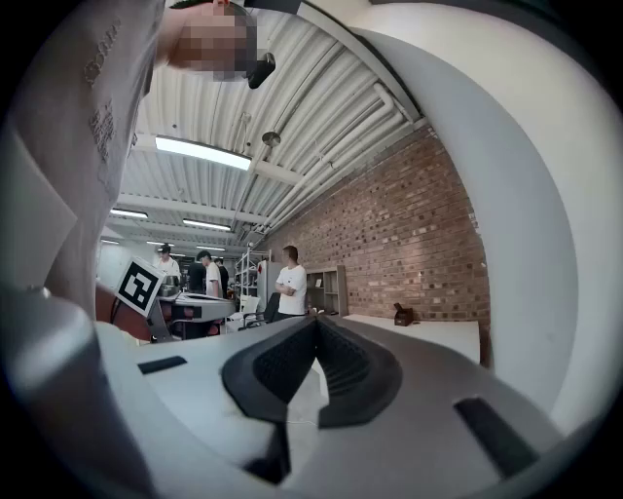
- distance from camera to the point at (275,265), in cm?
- Around 260 cm.
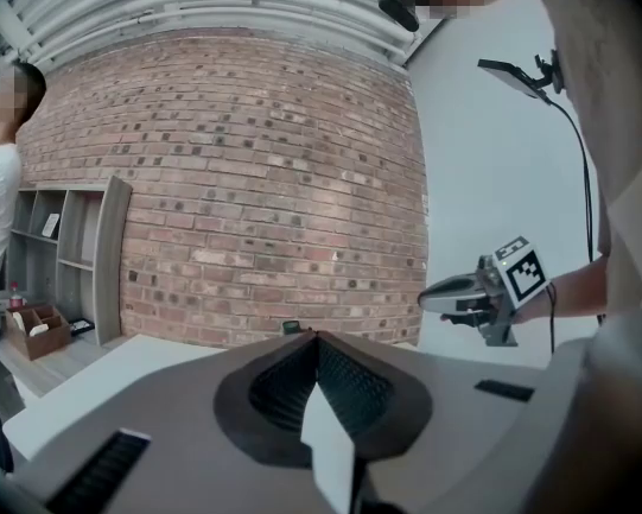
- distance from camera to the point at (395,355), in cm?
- Around 8 cm.
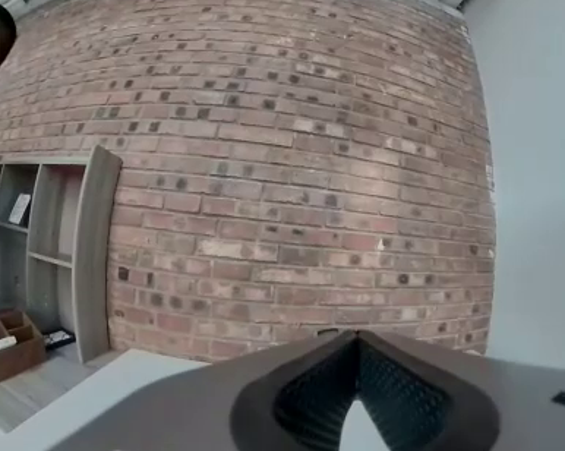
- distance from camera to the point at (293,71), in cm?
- Around 71 cm.
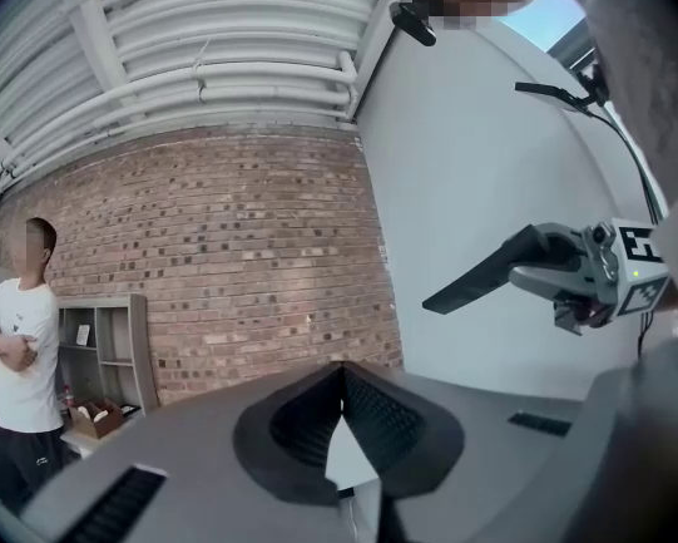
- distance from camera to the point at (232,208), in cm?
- Around 96 cm.
